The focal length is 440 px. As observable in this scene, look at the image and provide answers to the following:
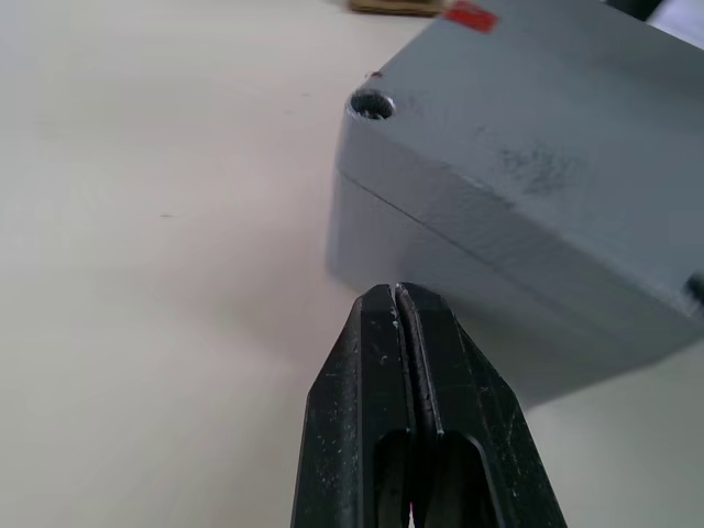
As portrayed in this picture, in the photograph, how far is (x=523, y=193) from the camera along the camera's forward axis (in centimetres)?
6.8

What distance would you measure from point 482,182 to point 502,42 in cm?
3.6

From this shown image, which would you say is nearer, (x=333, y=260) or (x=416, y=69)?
(x=416, y=69)

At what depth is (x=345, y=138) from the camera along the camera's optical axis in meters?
0.074

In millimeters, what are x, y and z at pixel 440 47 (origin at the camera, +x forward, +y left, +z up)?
(81, -16, 40)

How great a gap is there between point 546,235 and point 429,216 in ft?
0.065

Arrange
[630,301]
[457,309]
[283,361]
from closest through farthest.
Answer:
[630,301] < [457,309] < [283,361]

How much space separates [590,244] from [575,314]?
1.5cm

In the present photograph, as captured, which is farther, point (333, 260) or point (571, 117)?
point (333, 260)

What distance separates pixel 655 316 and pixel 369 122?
0.054 m

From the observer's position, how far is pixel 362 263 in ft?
0.334

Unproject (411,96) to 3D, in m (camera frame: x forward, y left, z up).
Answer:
(0.074, -0.010, 0.028)

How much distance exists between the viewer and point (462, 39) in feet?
0.273

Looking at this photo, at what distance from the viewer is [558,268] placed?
7.0cm

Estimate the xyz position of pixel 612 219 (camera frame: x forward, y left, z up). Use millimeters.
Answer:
(68, -41, 7)

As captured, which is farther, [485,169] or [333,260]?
[333,260]

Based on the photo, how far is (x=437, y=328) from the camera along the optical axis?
0.075 m

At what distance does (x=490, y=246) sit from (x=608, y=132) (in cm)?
3.2

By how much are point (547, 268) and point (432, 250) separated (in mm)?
21

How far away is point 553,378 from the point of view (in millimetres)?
92

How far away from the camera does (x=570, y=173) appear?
0.071 meters

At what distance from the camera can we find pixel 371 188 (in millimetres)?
79

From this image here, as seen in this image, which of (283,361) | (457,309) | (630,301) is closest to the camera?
(630,301)
